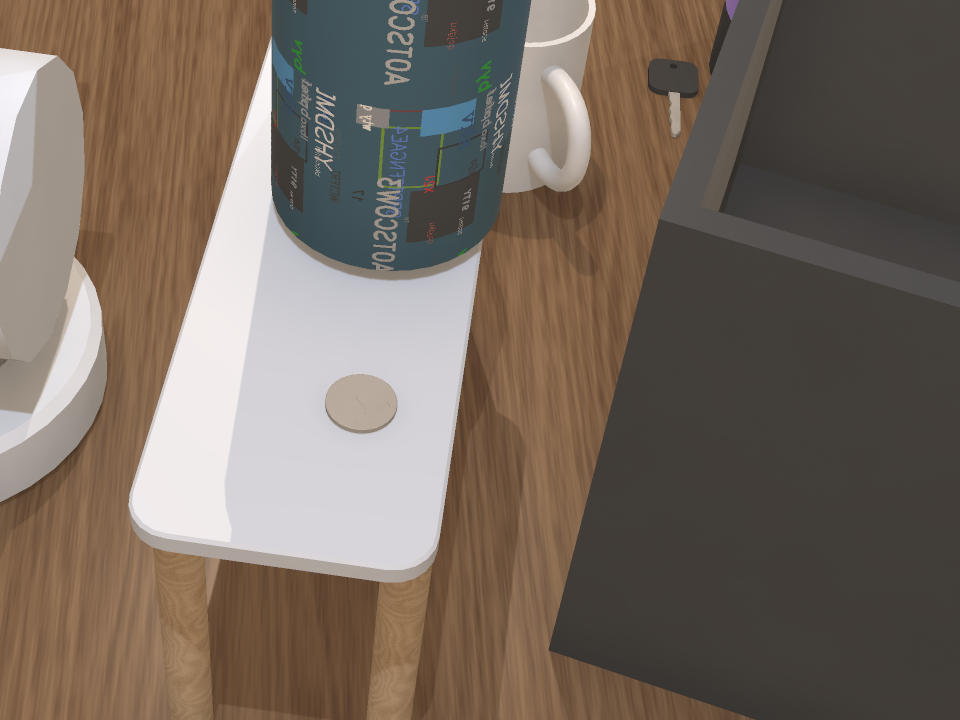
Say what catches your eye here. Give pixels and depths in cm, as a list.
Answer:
- coin (361,403): 44.9 cm

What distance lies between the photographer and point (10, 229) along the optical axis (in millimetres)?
516

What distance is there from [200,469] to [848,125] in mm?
411

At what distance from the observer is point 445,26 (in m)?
0.413

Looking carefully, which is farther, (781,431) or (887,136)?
(887,136)

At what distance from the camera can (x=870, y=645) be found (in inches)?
20.40

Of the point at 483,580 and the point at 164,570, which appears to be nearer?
the point at 164,570

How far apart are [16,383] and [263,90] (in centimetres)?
15.2

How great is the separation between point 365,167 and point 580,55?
0.273 metres

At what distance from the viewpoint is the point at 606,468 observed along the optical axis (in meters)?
0.496

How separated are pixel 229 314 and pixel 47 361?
6.32 inches

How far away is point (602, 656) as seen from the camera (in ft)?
1.878

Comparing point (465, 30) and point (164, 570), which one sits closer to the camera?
point (465, 30)

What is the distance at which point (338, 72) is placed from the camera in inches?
16.78

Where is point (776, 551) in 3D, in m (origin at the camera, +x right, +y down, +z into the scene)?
(0.093, 0.060, 0.499)

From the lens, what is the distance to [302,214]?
47.5 centimetres

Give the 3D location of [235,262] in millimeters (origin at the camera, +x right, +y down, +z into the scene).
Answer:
(-75, -30, 483)

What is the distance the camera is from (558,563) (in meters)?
0.606
